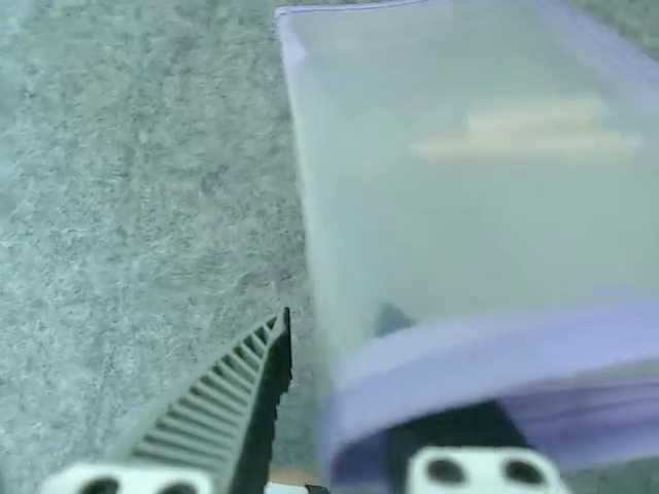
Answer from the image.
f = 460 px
- What's the spatial distance between the pouch near (462, 206) and the spot at (214, 94), in centimeters?
- around 13.8 centimeters
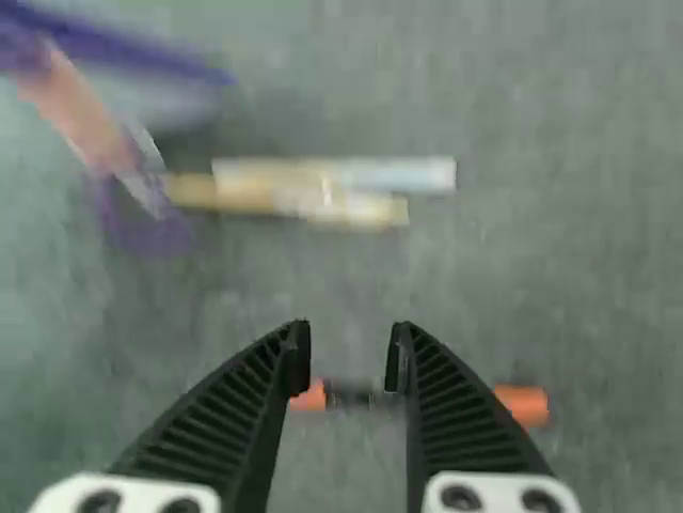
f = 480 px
- What's the spatial distance between the spot at (113, 492) and the orange marker near (523, 404), in centimeters?
- around 22.2 centimeters
